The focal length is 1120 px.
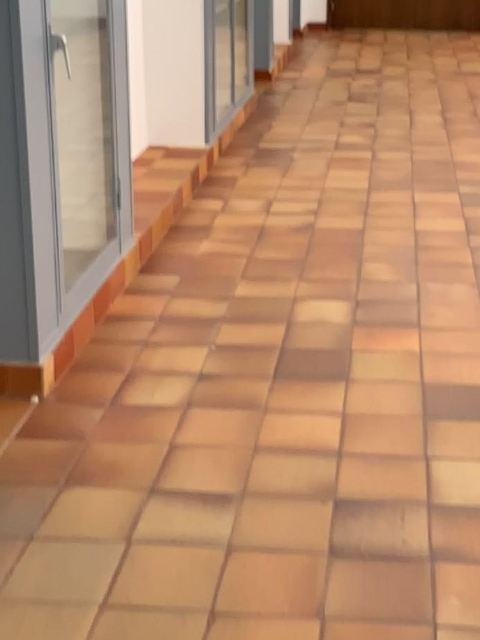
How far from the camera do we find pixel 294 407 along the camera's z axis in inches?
141

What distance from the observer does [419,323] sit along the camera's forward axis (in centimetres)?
424

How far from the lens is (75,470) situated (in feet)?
10.6

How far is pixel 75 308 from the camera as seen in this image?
14.2 ft

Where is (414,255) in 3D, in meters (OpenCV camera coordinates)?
(0.78, -0.28, 4.96)

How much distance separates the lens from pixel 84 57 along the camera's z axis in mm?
4354

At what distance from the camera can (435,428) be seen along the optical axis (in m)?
3.44

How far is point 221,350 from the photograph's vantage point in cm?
402

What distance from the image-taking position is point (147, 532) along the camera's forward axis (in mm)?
2924

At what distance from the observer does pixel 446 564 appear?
2.77 m
